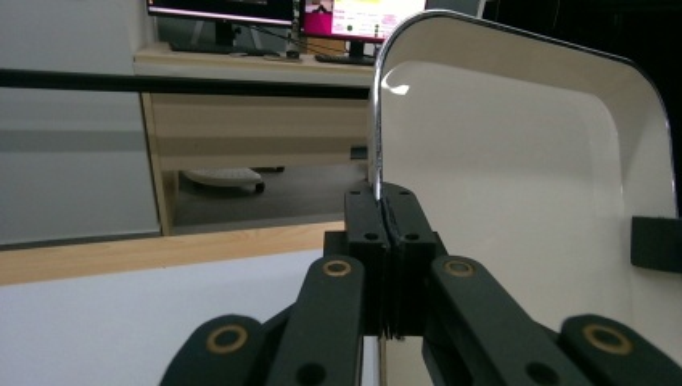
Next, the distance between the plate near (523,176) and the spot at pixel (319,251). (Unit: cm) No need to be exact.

28 centimeters

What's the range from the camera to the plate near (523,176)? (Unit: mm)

183 millimeters

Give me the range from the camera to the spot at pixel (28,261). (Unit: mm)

383 millimeters

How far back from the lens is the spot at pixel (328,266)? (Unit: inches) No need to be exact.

3 inches

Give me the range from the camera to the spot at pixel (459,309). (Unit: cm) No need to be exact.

6 centimeters

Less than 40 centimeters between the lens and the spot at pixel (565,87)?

yes

